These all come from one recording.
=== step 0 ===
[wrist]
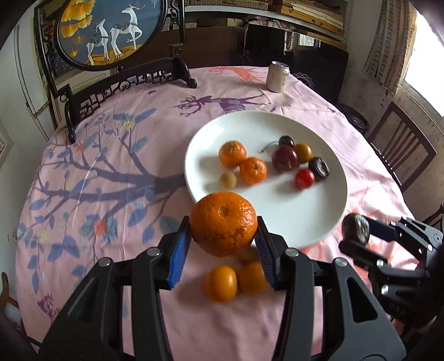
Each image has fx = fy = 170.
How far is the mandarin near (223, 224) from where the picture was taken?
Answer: ~9.5 centimeters.
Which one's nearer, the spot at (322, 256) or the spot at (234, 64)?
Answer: The spot at (322, 256).
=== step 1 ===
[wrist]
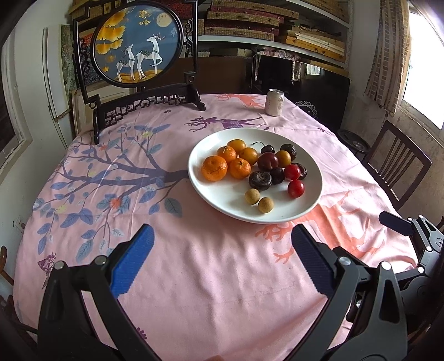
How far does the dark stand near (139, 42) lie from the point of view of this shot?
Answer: ~34.9 centimeters.
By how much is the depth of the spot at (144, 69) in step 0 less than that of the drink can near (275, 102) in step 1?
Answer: 14.7 centimeters.
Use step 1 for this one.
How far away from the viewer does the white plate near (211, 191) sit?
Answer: ~27.9 centimeters.
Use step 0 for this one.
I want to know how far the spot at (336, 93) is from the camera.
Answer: ~115.3 centimeters.
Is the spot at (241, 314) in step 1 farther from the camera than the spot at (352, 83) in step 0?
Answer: No.
